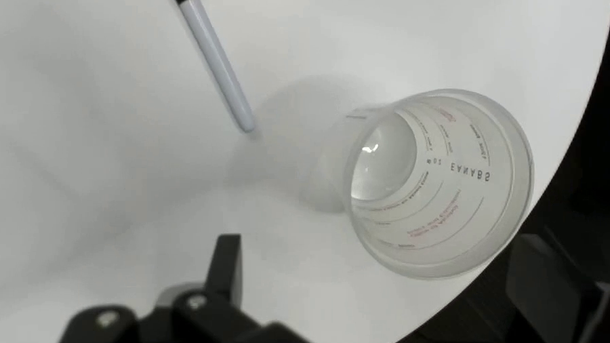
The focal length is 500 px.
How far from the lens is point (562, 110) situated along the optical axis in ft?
1.23

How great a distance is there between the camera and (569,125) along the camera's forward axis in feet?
1.24

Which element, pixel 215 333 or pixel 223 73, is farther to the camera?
pixel 223 73

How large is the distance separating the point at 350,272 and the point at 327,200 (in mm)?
58

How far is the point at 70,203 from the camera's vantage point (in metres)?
0.31

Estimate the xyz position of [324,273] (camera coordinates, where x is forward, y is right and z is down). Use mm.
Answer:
(358, 14, 74)

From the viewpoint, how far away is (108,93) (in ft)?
1.00

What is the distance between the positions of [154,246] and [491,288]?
111.6 cm

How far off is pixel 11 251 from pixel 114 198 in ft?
0.24

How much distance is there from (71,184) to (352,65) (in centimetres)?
19.6

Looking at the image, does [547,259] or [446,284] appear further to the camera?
[446,284]

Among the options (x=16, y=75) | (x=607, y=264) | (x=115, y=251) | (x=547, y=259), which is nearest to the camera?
(x=547, y=259)

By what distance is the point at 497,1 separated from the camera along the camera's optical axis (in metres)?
0.34

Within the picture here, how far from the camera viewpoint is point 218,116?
0.32 meters

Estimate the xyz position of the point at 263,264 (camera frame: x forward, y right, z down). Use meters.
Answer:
(0.347, -0.029, 0.065)

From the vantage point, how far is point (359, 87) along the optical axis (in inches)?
13.21

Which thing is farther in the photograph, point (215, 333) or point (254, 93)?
point (254, 93)

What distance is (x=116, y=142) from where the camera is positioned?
0.31m

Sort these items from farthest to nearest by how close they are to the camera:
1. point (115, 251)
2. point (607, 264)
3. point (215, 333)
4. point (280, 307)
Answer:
1. point (607, 264)
2. point (280, 307)
3. point (115, 251)
4. point (215, 333)

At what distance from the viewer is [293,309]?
359mm

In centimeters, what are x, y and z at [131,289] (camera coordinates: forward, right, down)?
(33.1, -11.8, 8.0)

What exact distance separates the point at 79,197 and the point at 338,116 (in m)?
0.18

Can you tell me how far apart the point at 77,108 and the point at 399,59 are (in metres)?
0.21
